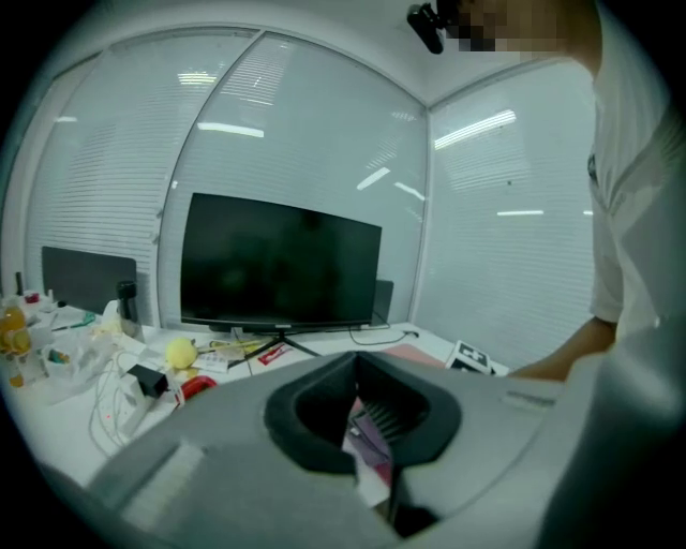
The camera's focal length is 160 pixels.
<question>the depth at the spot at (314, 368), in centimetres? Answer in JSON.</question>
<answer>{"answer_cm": 7.8}</answer>
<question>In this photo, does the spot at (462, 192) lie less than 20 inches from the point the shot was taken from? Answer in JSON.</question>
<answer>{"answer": false}</answer>
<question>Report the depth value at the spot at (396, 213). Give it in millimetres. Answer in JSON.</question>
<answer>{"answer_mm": 864}</answer>
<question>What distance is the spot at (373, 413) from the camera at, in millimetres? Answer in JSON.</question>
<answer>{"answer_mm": 85}</answer>
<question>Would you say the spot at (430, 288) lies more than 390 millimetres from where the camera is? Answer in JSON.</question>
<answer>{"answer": true}</answer>
